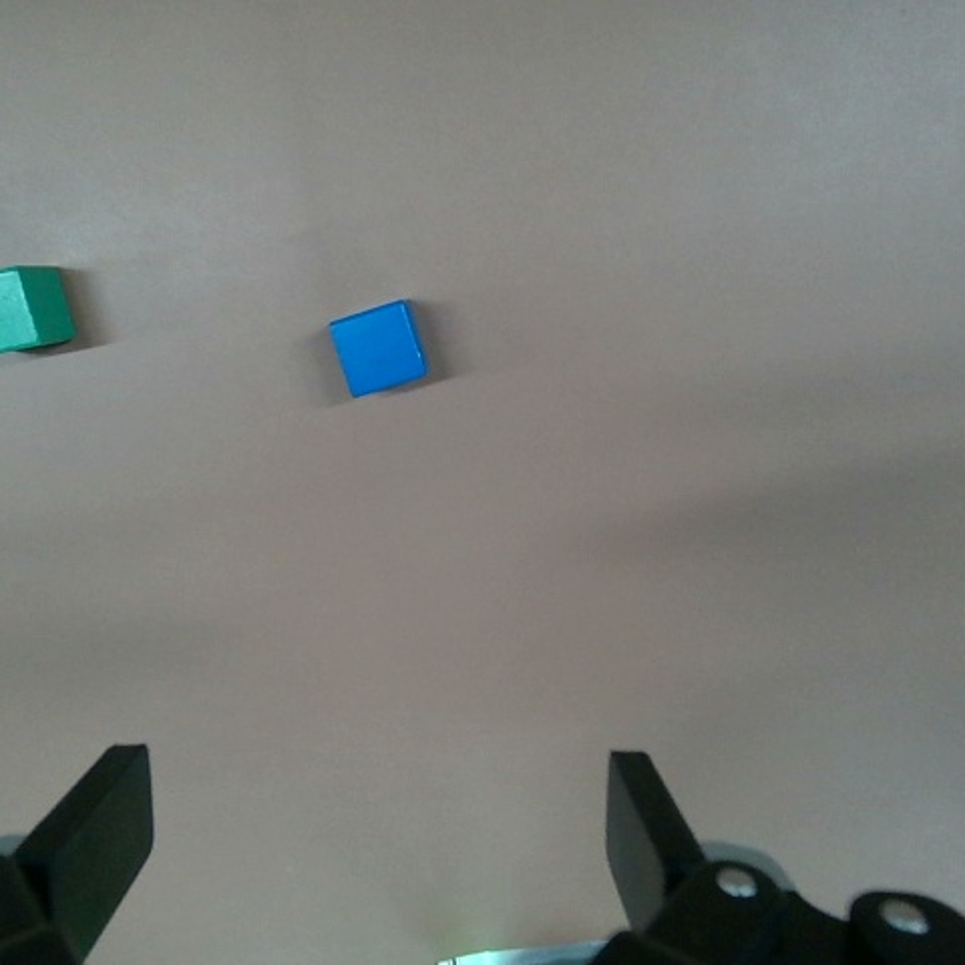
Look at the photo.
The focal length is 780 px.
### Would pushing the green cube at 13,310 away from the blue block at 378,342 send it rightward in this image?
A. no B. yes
A

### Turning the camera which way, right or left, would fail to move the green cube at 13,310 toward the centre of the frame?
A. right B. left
A

